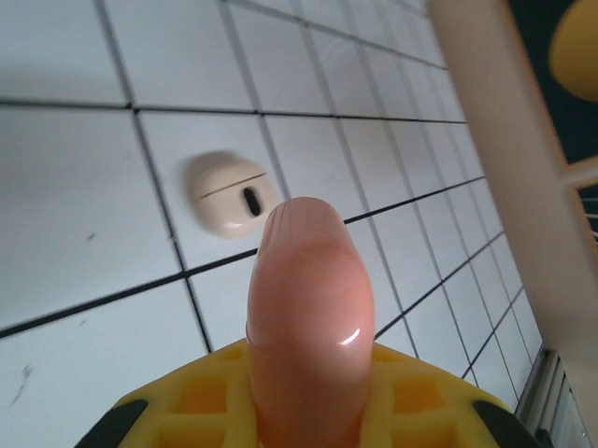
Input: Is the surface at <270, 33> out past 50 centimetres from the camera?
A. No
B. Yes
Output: A. No
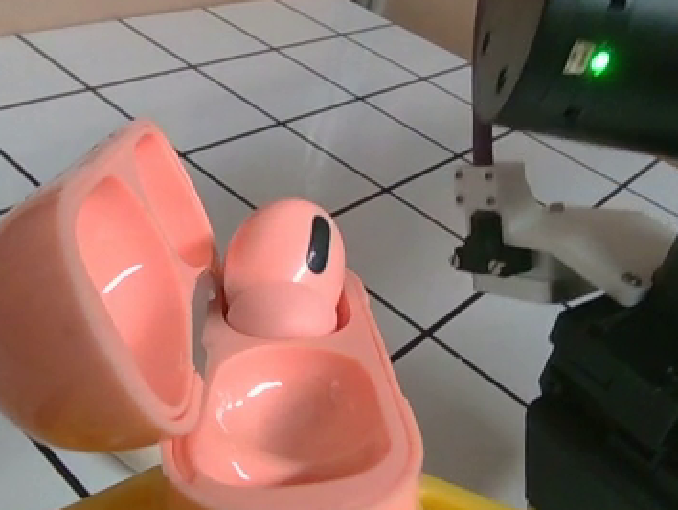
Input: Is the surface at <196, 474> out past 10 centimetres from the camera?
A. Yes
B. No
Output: B. No
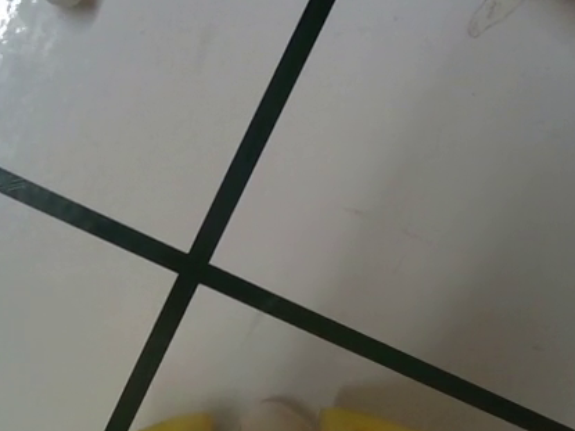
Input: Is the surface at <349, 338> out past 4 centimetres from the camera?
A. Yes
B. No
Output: A. Yes
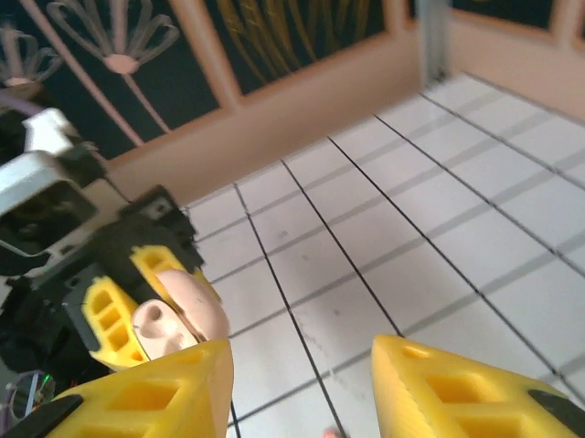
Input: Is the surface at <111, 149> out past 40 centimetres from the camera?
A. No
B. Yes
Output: B. Yes
